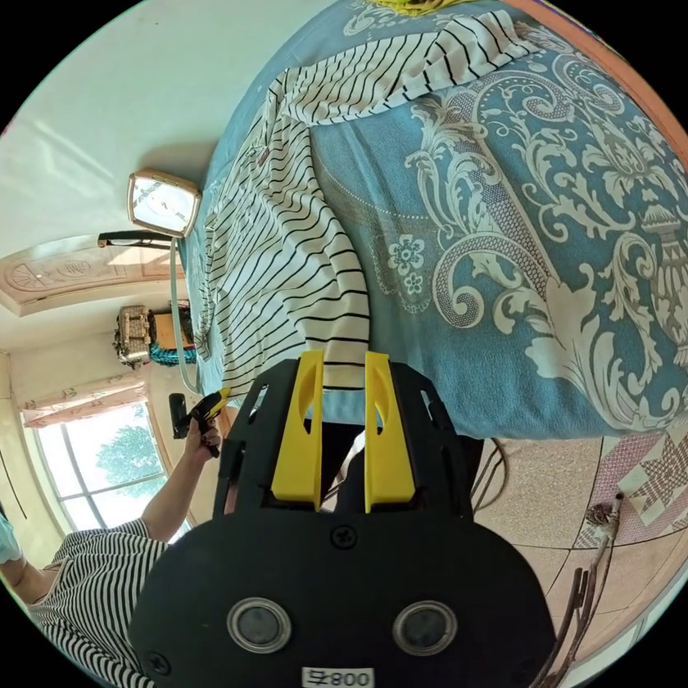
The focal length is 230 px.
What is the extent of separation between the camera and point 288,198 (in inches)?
17.15

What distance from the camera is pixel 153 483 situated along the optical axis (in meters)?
2.818

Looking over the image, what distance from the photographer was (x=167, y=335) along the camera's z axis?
9.219 feet

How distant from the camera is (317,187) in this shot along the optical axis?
371 mm

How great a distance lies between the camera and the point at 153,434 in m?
2.973

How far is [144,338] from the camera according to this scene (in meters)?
2.423

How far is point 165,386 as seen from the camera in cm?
331.7
